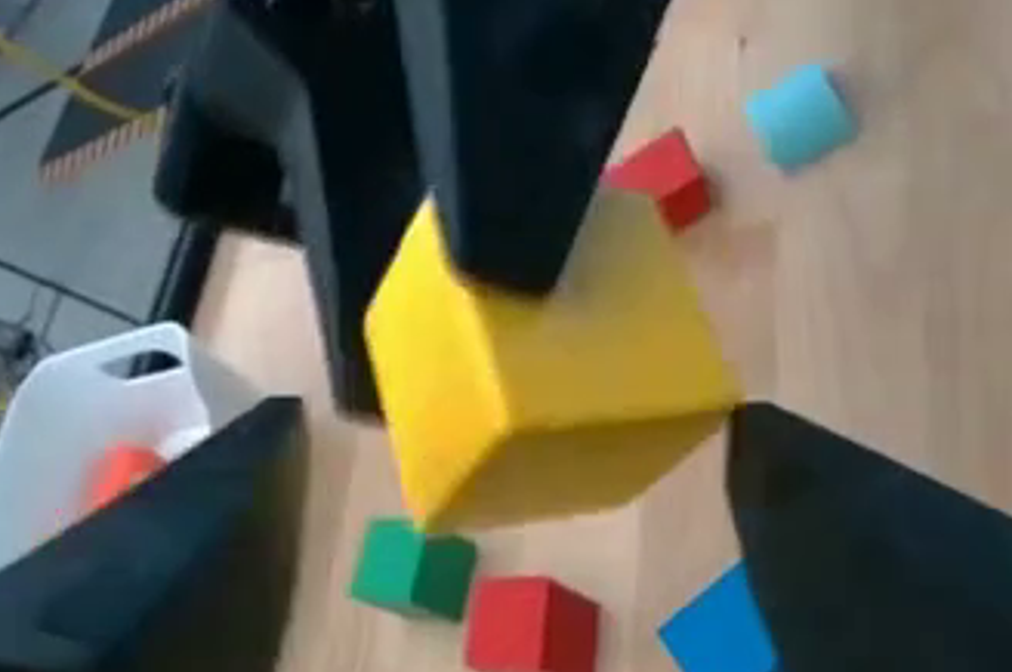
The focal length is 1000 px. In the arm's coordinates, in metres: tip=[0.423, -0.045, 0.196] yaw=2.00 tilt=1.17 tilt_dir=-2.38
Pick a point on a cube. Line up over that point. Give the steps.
Cube: at (550, 374)
Going straight down, the gripper lands at: (525, 458)
Error right in the picture ≈ 0.008 m
Error up in the picture ≈ 0.004 m
Picture right, in the arm's axes = (cos(yaw), sin(yaw)) = (cos(2.00), sin(2.00)) = (-0.416, 0.909)
Picture up, in the arm's axes = (-sin(yaw), cos(yaw)) = (-0.909, -0.416)
Move = error right × picture right + error up × picture up = 0.008 × (-0.416, 0.909) + 0.004 × (-0.909, -0.416) = (-0.007, 0.006) m
Target = tip + move = (0.423, -0.045) + (-0.007, 0.006) = (0.416, -0.039) m
Length of the move = √((-0.007)² + 0.006²) = 0.009 m
Lined up to begin with (within 0.02 m)? 0.009 < 0.02, so yes
